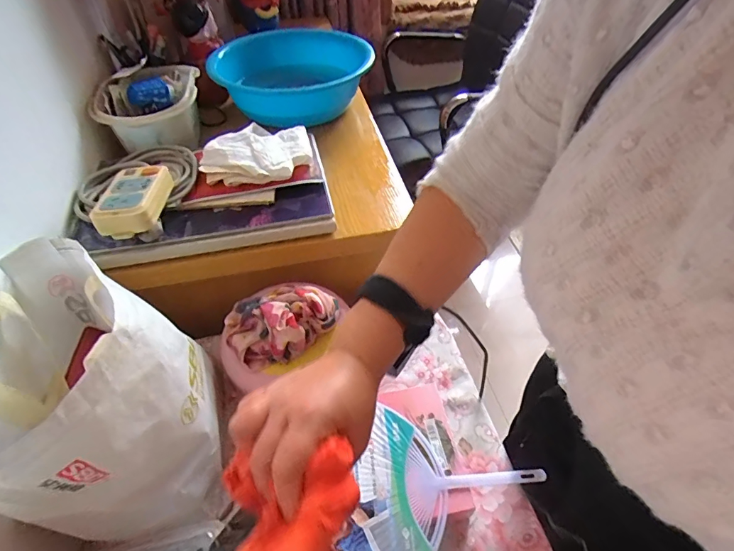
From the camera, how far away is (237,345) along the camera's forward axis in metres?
0.565

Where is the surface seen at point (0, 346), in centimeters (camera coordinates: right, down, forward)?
(-37.3, 7.3, 42.9)

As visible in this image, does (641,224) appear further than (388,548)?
No

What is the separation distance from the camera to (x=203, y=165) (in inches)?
26.51

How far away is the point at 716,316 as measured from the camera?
17.4 centimetres

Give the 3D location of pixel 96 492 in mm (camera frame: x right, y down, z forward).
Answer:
(-245, 196, 382)

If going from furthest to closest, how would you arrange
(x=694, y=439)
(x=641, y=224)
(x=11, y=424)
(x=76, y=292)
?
(x=76, y=292) > (x=11, y=424) > (x=641, y=224) > (x=694, y=439)

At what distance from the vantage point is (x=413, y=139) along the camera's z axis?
5.213 feet

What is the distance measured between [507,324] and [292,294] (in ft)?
2.917

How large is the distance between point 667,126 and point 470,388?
1.684 ft

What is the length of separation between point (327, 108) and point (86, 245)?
541 mm

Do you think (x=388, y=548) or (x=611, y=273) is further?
(x=388, y=548)

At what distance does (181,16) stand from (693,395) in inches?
41.38

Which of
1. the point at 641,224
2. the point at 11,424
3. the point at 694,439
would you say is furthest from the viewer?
the point at 11,424

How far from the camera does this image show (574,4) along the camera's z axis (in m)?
0.222

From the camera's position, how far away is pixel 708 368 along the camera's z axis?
164 mm

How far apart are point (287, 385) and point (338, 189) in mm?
473

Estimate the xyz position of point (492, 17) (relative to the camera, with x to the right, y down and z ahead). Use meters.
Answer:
(0.519, -1.069, 1.748)

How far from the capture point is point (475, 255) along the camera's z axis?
1.228 ft

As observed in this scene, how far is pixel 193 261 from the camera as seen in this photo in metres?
0.622

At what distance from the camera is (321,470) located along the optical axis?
27.7 cm

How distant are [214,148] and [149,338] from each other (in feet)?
1.288

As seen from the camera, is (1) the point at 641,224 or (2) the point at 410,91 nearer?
(1) the point at 641,224
